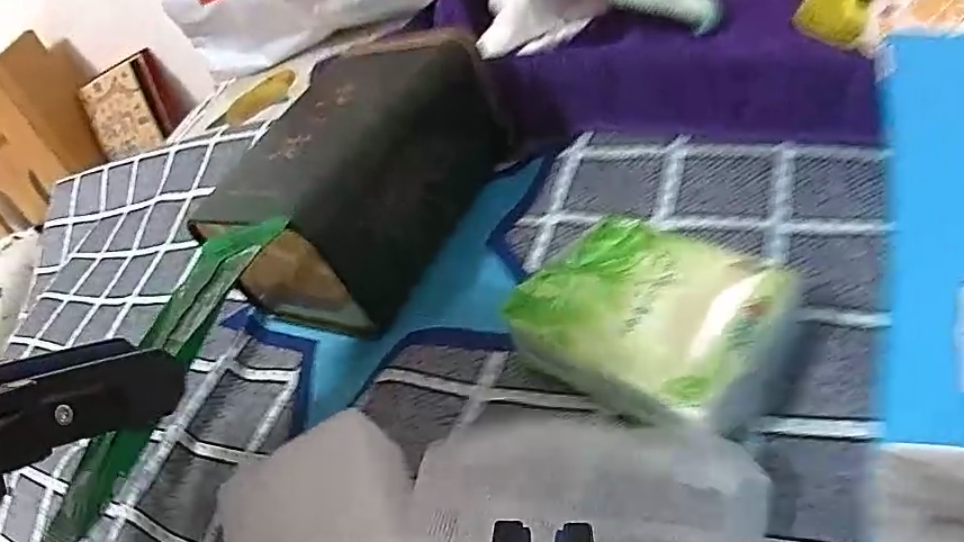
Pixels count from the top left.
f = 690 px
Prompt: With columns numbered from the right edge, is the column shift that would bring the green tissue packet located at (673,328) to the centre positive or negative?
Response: Positive

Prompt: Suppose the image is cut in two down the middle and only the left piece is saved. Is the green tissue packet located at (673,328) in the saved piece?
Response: No

